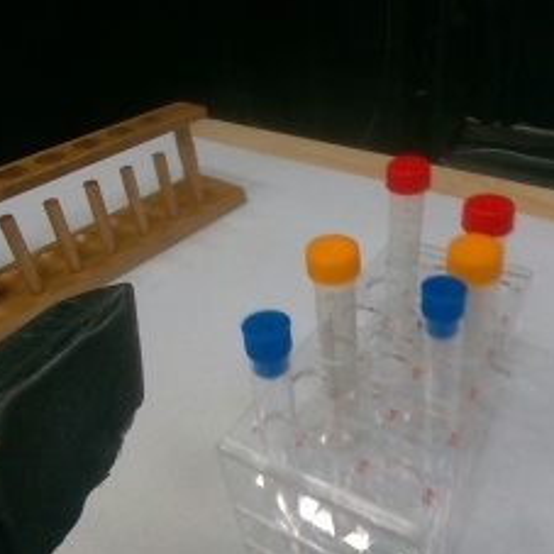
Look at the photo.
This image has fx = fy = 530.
Q: If a robot misplaced the bright red cap at [489, 208] onto the orange cap at [330, 255]'s location, which direction in the image fixes it, right or left?
A: right
Q: If I want to set a napkin beside the bright red cap at [489, 208] on the side facing the orange cap at [330, 255], which side of the bright red cap at [489, 208] is that in the image, right or left?
A: left
